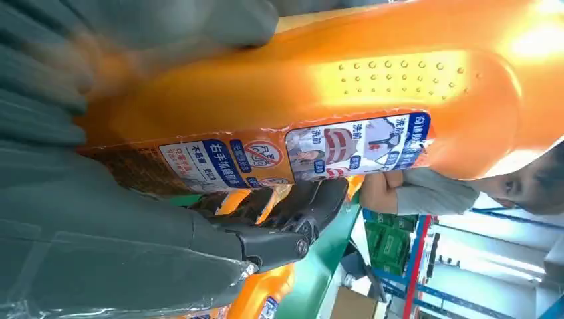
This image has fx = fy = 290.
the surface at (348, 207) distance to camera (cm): 79
